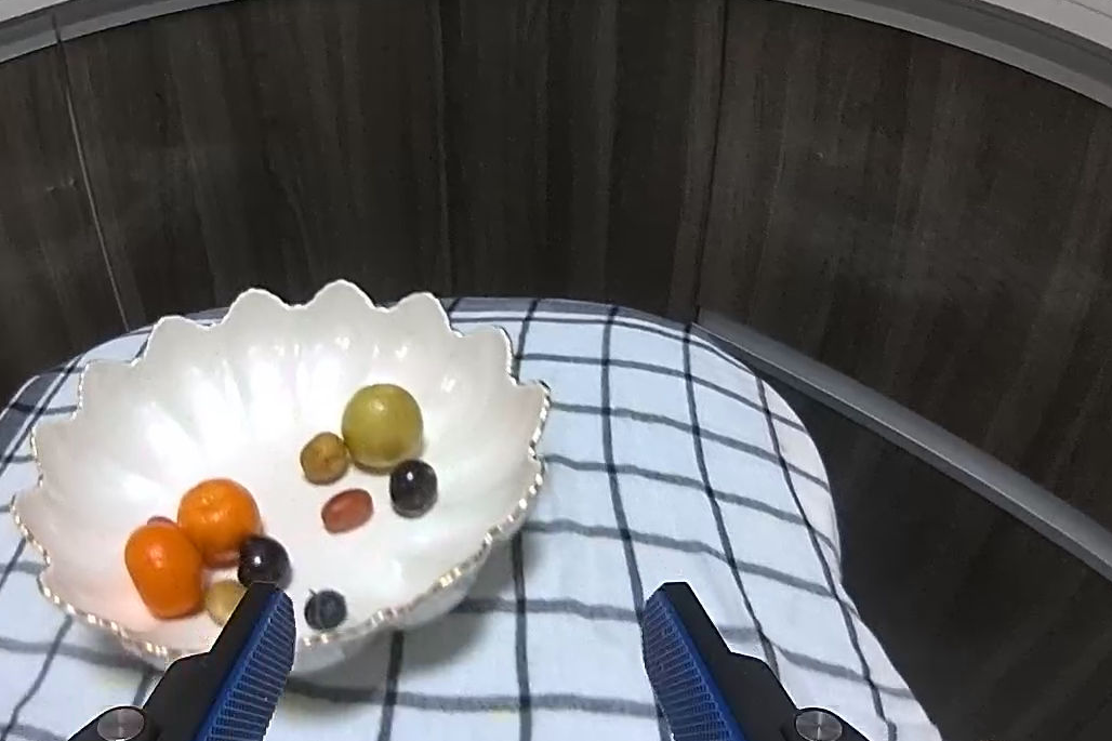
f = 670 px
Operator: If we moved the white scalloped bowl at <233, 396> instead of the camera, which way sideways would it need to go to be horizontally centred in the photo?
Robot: right
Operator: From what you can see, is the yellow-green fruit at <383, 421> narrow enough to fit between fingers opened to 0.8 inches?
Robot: No.
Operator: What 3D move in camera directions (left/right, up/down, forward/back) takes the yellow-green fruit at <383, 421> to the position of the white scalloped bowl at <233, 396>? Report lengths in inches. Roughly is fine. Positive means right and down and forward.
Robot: (-4, -1, +2)
